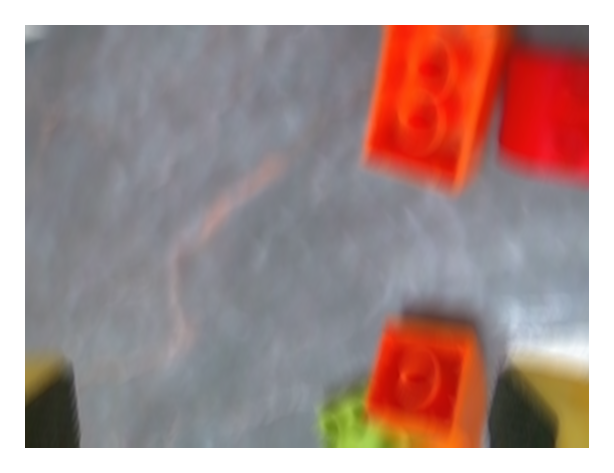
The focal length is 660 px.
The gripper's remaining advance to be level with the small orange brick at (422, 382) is 9.0 cm.
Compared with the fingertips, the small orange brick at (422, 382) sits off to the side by 4.6 cm right.
